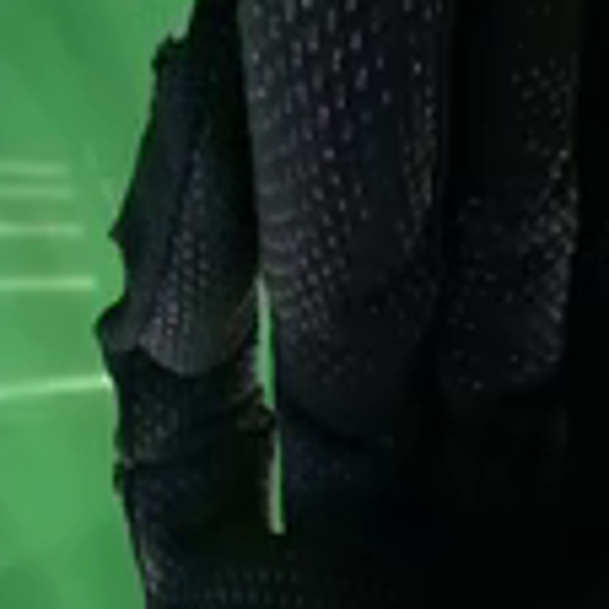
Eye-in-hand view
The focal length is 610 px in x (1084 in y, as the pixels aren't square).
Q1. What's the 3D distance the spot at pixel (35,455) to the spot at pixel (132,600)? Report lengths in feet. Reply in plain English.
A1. Roughly 0.9 feet.

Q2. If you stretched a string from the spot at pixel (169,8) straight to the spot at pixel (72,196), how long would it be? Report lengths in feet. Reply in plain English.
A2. Just about 0.9 feet.

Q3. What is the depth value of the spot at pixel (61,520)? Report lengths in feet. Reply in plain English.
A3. 4.1 feet from the camera.

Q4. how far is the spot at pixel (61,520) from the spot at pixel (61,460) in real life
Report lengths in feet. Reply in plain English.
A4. Straight line: 0.2 feet.

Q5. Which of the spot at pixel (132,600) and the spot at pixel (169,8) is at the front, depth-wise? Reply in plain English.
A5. The closer one is the spot at pixel (169,8).

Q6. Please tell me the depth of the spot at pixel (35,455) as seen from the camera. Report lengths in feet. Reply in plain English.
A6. 4.0 feet, roughly.

